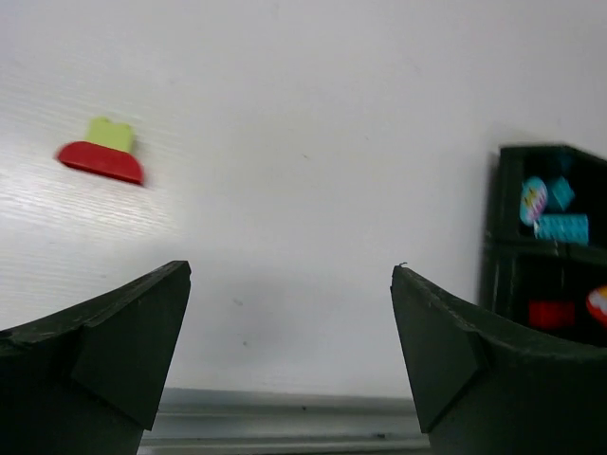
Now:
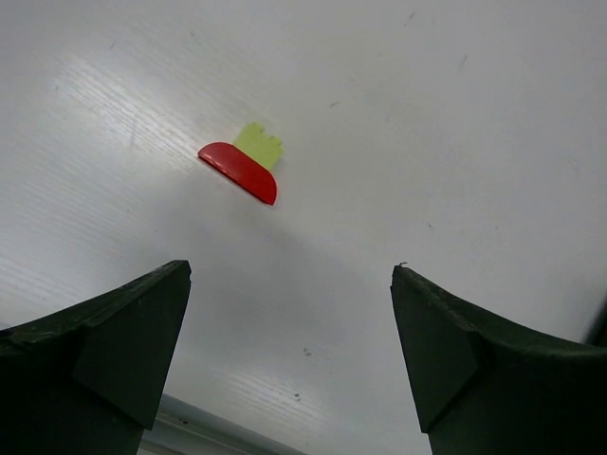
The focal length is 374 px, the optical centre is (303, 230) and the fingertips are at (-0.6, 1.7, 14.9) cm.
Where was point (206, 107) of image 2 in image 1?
[52, 120]
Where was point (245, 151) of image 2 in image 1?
[98, 142]
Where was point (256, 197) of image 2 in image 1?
[123, 180]
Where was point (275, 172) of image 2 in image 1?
[134, 152]
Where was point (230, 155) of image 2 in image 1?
[86, 151]
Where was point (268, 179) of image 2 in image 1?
[129, 160]
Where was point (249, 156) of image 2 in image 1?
[103, 145]
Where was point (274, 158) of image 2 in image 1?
[128, 140]
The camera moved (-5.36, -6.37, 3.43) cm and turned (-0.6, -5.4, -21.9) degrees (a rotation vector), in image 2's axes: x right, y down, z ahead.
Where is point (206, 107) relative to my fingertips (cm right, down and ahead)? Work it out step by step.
Same point in image 1: (52, 120)
Lens distortion: small
Corrected for the turn = (52, 120) rotated by (0.6, 5.4, 21.9) degrees = (154, 46)
Parallax in y = 46 − 107 = -61 px
Pixels from centre = 46 − 230 = -184 px
Depth = (focal length × move down − pixels from centre × move ahead) / parallax = (374 × (-6.37) − (-184) × 3.43) / (-61) = (-2382.38 − (-631.12)) / (-61) = -1751.26 / (-61) = 28.7 cm
Right of the camera = (x − centre x) × depth / focal length = (206 − 303) × 28.7 / 374 = -7.4 cm
Down from the camera = (y − centre y) × depth / focal length = (107 − 230) × 28.7 / 374 = -9.4 cm
Offset = (right, down, depth) − fingertips = (-7.4, -9.4, 28.7) − (-0.6, 1.7, 14.9) = (-6.8, -11.1, 13.8) cm
Between the fingers? no
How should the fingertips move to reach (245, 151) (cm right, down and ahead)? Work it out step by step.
Same point in image 1: (98, 142)
Lens distortion: small
Corrected for the turn = (98, 142) rotated by (0.6, 5.4, 21.9) degrees = (186, 80)
Parallax in y = 80 − 151 = -71 px
Pixels from centre = 80 − 230 = -150 px
Depth = (focal length × move down − pixels from centre × move ahead) / parallax = (374 × (-6.37) − (-150) × 3.43) / (-71) = (-2382.38 − (-514.5)) / (-71) = -1867.88 / (-71) = 26.3 cm
Right of the camera = (x − centre x) × depth / focal length = (245 − 303) × 26.3 / 374 = -4.1 cm
Down from the camera = (y − centre y) × depth / focal length = (151 − 230) × 26.3 / 374 = -5.6 cm
Offset = (right, down, depth) − fingertips = (-4.1, -5.6, 26.3) − (-0.6, 1.7, 14.9) = (-3.5, -7.3, 11.4) cm
Between the fingers? no
